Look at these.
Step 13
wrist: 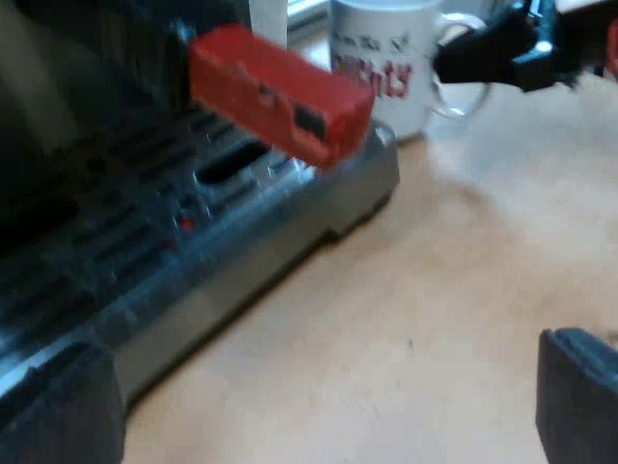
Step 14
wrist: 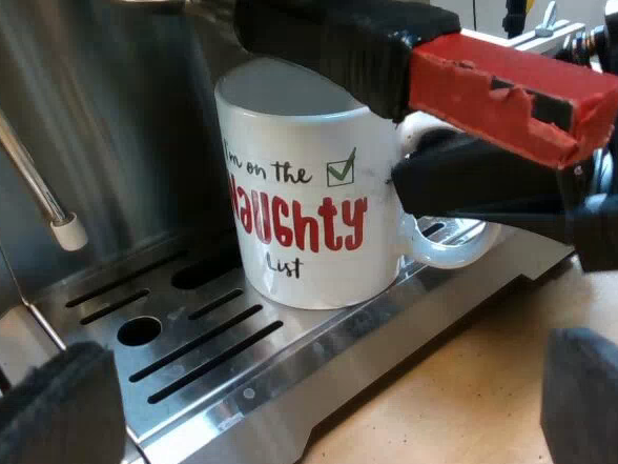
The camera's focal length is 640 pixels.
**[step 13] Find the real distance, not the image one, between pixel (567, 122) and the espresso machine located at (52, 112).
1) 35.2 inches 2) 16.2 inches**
2

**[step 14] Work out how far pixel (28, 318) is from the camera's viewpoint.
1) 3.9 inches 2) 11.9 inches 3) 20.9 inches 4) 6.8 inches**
2

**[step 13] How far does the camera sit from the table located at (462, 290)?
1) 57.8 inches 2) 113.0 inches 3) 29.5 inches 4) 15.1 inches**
4

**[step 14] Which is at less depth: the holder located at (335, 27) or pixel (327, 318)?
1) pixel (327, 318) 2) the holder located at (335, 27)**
2

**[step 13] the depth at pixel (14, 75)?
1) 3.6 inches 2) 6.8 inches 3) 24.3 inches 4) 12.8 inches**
4

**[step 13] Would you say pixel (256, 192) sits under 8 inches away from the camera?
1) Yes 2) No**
2

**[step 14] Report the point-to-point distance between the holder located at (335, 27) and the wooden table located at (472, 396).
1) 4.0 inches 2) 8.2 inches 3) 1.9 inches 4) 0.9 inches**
2

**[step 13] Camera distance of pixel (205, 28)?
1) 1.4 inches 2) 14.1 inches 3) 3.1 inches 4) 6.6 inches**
4

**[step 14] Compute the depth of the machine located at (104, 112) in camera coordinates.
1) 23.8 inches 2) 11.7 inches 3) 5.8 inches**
2

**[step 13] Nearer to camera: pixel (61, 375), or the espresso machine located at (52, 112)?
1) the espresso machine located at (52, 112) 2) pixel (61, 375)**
2

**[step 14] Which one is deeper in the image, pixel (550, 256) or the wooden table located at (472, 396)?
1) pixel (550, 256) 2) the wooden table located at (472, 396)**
1

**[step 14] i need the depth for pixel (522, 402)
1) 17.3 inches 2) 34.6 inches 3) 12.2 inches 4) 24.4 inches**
3

